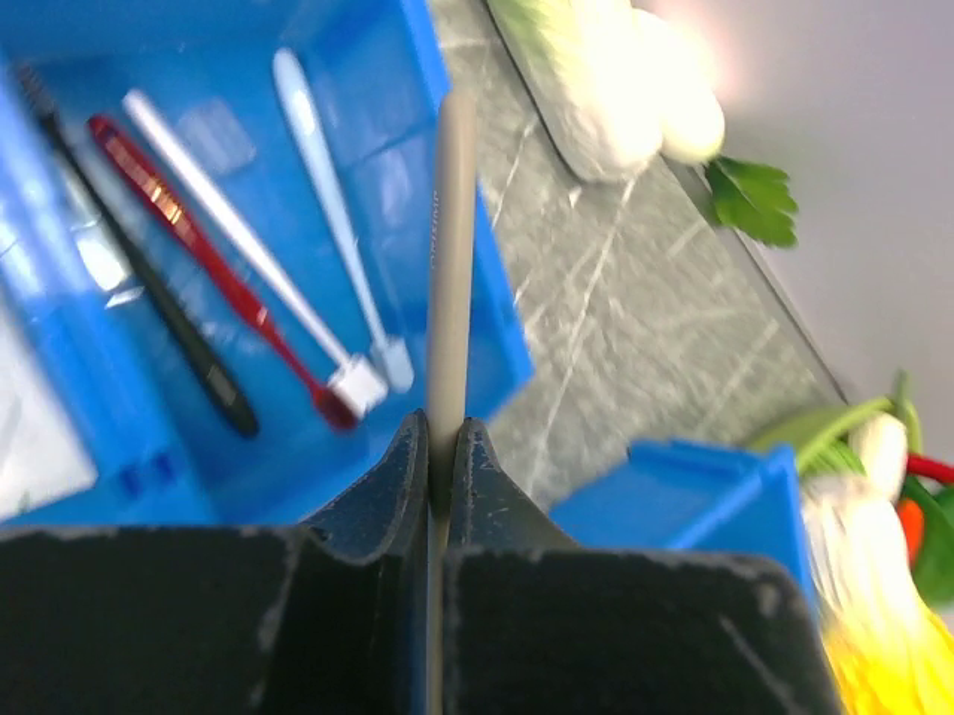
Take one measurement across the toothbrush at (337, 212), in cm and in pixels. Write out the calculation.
True span ≈ 18.4 cm
Opposite edges: (277, 52), (404, 391)
Apparent span = sqrt((404 - 277)^2 + (391 - 52)^2) = 362 px
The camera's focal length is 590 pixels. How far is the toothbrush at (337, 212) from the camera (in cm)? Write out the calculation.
Depth = focal length * true span / apparent span = 590 * 18.4 / 362 = 30.0 cm
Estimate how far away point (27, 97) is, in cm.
23.6
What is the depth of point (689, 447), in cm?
42.3
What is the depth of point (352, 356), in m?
0.323
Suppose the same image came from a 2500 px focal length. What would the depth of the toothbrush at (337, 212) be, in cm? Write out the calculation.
Depth = focal length * true span / apparent span = 2500 * 18.4 / 362 = 127.1 cm
